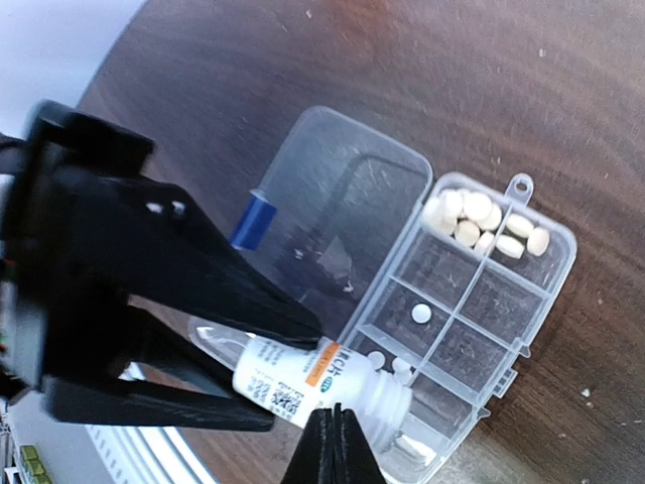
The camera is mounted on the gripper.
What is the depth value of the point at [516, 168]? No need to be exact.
approx. 14 cm

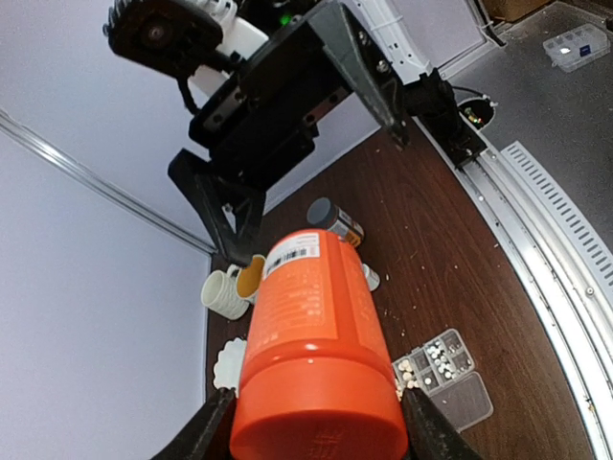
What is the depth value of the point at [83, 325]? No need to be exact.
approx. 57 cm

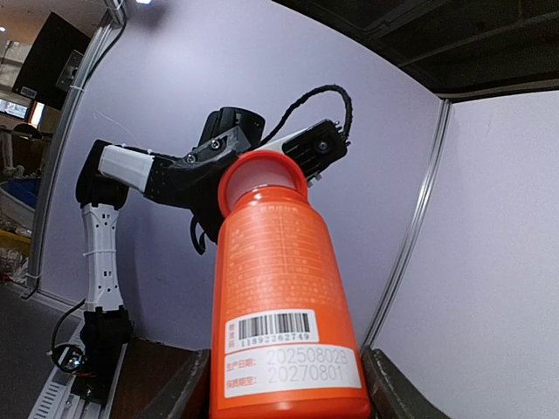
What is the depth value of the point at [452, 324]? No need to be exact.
approx. 65 cm

